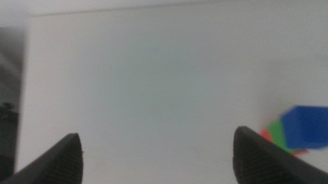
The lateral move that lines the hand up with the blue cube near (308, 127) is 19.8 cm to the right.
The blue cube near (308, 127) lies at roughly 32.4 cm from the camera.
